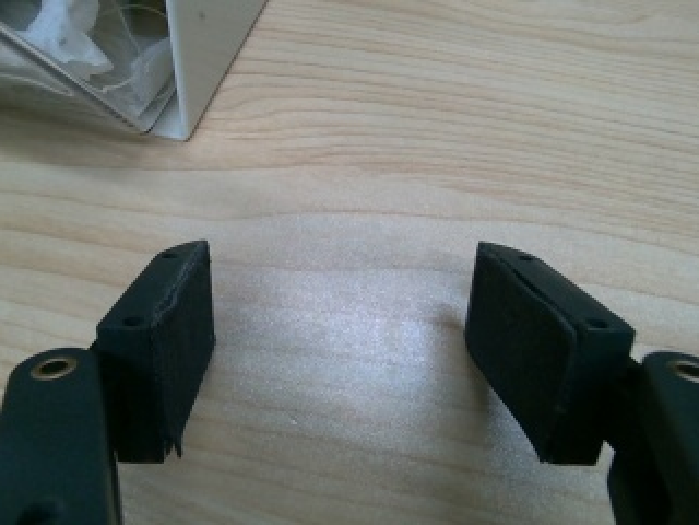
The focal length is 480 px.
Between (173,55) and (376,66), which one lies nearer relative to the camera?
(173,55)

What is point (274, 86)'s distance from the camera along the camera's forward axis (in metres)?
0.145

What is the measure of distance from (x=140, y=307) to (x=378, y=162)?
3.33 inches

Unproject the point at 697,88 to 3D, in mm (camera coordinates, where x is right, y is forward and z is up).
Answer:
(109, 160, 55)

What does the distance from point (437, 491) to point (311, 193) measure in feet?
0.250

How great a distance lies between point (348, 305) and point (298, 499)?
0.043 metres

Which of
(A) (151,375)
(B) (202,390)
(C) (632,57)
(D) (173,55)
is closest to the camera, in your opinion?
(A) (151,375)

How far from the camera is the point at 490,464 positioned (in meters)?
0.098

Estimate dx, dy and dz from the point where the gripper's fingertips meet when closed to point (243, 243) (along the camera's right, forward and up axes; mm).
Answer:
(-24, 5, 11)

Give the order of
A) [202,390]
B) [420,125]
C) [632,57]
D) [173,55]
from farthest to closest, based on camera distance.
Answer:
[632,57], [420,125], [173,55], [202,390]

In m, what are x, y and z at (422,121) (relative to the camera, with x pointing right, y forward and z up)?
(0.021, 0.143, 0.042)

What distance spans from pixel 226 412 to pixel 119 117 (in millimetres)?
77

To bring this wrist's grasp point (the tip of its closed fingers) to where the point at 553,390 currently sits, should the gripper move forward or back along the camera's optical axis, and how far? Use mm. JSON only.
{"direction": "back", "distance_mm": 40}

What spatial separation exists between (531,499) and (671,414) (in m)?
0.044

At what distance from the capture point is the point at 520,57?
16.1 centimetres

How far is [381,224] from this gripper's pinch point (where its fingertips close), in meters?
0.022

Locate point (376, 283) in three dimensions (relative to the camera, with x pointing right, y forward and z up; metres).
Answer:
(0.006, 0.116, -0.005)

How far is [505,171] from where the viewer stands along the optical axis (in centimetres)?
13.6

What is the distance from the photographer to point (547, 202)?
0.133 metres

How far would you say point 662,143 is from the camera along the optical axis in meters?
0.147

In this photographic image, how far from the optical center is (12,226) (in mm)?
114

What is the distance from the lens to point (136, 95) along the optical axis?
0.378ft

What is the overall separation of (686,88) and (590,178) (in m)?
0.055

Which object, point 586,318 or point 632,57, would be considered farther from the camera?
point 632,57

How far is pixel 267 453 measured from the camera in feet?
0.311

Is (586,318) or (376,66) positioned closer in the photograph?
(586,318)

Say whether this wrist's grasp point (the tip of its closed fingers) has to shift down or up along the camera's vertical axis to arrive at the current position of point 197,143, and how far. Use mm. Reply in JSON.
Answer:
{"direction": "up", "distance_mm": 40}
